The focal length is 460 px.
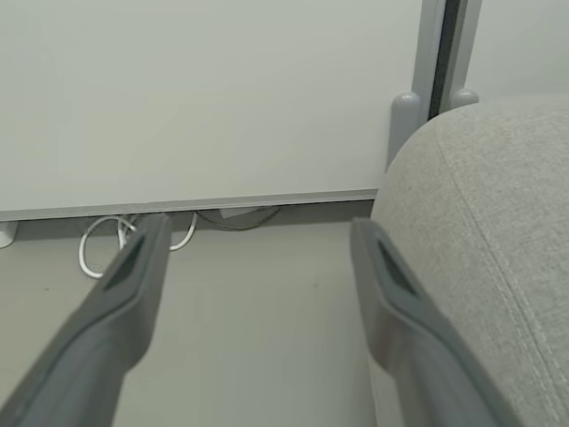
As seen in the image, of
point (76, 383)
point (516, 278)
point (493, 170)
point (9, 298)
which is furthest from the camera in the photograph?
point (9, 298)

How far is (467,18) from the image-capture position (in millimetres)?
581

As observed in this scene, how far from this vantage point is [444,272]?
26.9cm

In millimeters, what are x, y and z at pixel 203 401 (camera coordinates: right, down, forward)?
(-98, 225, 544)

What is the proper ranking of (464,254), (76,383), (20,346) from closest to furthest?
(76,383) → (464,254) → (20,346)

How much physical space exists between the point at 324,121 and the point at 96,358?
61.3cm

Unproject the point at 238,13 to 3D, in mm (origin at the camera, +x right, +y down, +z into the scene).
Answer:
(-59, -248, 564)

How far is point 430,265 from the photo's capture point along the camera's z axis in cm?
28.3

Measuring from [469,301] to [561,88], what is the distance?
0.54 metres

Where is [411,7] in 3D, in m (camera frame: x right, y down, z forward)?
(0.156, -0.255, 0.569)

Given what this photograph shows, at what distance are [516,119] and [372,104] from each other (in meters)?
0.33

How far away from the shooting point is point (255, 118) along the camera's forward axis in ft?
2.13

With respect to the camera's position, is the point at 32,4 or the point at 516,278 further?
the point at 32,4

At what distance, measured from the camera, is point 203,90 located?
621 mm

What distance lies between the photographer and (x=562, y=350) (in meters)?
0.19

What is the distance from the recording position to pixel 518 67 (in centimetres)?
62.3

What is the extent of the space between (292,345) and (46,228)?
20.34 inches

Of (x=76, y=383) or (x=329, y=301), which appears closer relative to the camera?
(x=76, y=383)

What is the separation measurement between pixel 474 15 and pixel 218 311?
51.8 cm

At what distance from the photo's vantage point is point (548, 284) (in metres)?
0.22

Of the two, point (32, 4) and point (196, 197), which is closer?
point (32, 4)

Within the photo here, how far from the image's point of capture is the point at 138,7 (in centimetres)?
55.2

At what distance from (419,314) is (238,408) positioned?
510 mm
